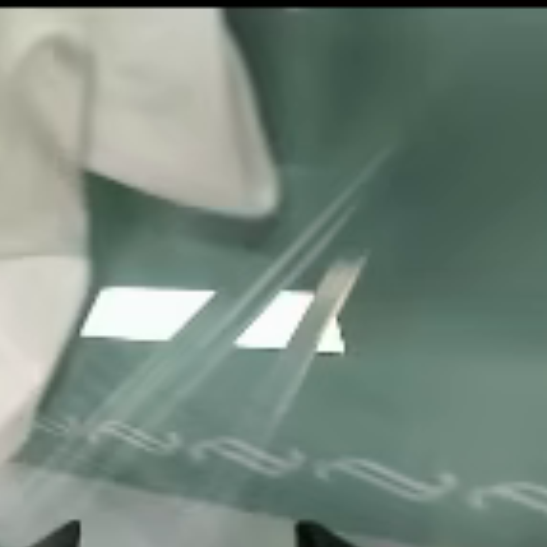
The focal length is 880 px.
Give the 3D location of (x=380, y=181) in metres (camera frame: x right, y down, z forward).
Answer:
(0.018, -0.016, 0.159)

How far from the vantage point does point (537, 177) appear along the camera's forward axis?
146 millimetres

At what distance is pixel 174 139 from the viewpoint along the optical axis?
0.560 ft

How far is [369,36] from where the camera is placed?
14.6 centimetres

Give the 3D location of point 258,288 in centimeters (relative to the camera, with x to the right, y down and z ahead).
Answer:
(-0.3, 0.3, 18.5)

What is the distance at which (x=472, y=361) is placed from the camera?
17.0cm

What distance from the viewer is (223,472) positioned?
0.225 m

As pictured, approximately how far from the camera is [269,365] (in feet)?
0.644

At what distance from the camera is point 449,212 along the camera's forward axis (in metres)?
0.156

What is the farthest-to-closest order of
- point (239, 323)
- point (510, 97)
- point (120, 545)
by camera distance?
point (120, 545), point (239, 323), point (510, 97)

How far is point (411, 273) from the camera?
166mm

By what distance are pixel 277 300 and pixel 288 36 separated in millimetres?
55

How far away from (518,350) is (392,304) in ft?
0.080

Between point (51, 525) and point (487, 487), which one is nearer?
point (487, 487)

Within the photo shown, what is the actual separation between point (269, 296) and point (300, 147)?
0.036 meters

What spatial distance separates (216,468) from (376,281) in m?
0.082

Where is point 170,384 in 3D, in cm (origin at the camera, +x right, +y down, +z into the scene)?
(-2.6, 2.8, 21.7)

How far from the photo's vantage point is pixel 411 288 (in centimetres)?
16.7

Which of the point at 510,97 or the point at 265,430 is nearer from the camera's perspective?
the point at 510,97

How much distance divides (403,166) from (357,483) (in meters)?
0.082

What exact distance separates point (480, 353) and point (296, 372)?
0.042 metres

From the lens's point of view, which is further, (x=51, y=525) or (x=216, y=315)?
(x=51, y=525)

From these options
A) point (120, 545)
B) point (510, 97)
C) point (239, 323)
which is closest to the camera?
point (510, 97)
